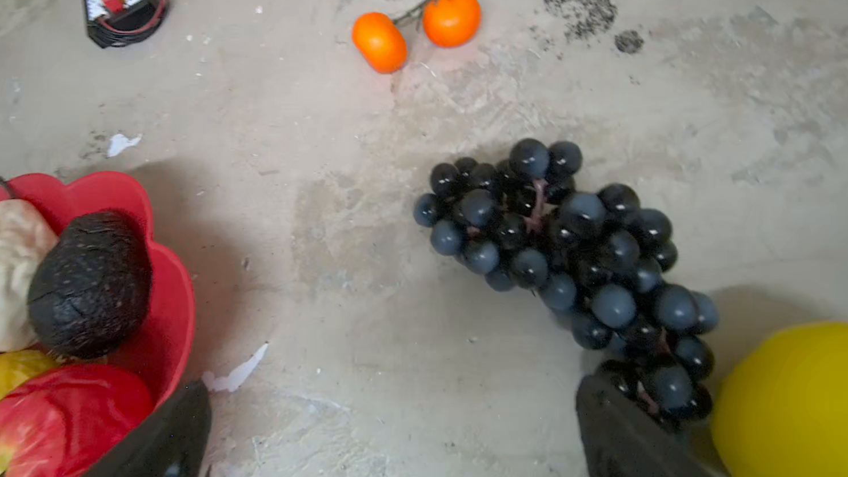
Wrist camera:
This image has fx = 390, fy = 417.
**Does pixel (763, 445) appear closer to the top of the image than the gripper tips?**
nope

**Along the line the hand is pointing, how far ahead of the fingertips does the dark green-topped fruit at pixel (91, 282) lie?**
around 11.3cm

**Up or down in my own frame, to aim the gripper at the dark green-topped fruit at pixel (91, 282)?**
down

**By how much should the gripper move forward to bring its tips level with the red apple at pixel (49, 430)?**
around 5.0cm

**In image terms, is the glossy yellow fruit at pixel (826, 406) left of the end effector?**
nope

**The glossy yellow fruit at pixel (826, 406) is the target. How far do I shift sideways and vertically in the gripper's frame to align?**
right 15.4cm and down 3.8cm

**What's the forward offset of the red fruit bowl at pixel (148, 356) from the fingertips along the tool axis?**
around 11.1cm

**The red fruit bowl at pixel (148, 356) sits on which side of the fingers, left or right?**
left

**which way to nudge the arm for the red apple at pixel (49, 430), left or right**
left

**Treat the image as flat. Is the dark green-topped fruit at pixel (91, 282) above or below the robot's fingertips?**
above

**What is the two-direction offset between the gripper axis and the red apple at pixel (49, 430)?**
left 15.5cm and down 8.7cm

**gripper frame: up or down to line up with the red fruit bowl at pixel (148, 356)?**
down

